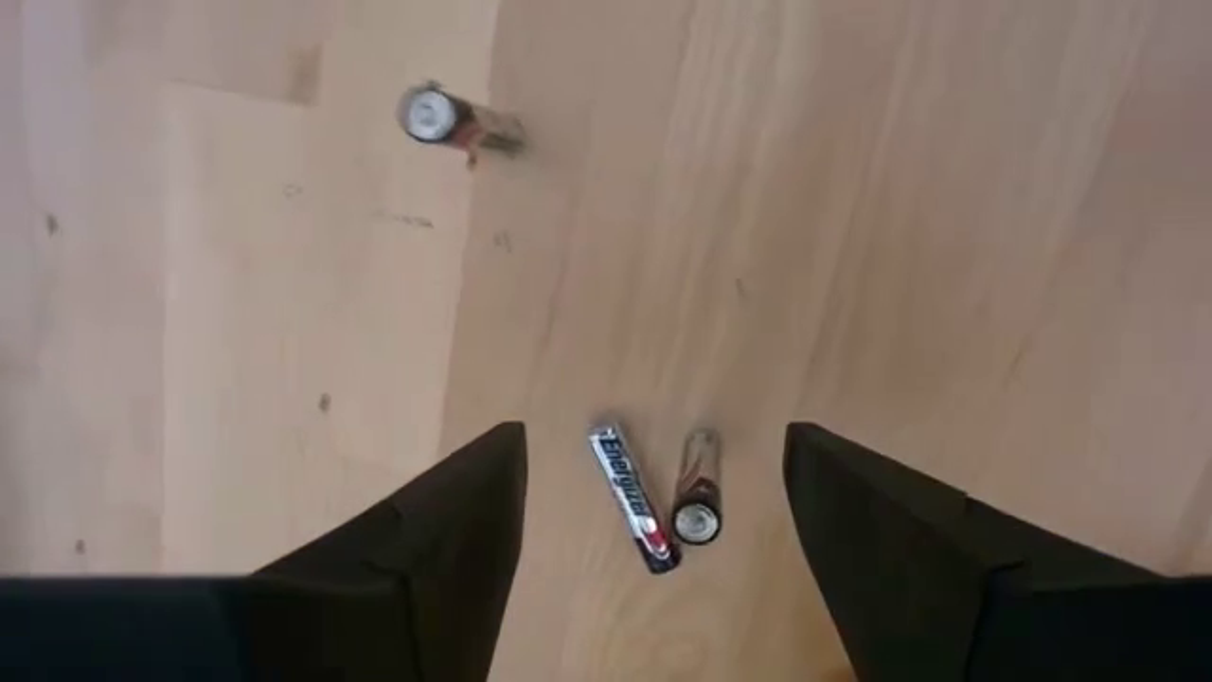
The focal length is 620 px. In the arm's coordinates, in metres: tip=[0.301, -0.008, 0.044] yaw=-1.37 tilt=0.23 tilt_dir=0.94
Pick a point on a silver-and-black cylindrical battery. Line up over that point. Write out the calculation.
Silver-and-black cylindrical battery: at (695, 499)
Spot straight below the gripper: (681, 387)
Error right in the image ~ 0.006 m
Error up in the image ~ -0.012 m
Image right, in the arm's axes = (cos(yaw), sin(yaw)) = (cos(-1.37), sin(-1.37)) = (0.199, -0.980)
Image up, in the arm's axes = (-sin(yaw), cos(yaw)) = (0.980, 0.199)
Move = error right * image right + error up * image up = 0.006 * (0.199, -0.980) + (-0.012) * (0.980, 0.199) = (-0.011, -0.008) m
New position = tip + move = (0.301, -0.008) + (-0.011, -0.008) = (0.290, -0.016) m
Distance to move = sqrt((-0.011)**2 + (-0.008)**2) = 0.014 m
Lined up before the move (within 0.02 m)? 0.014 < 0.02, so yes
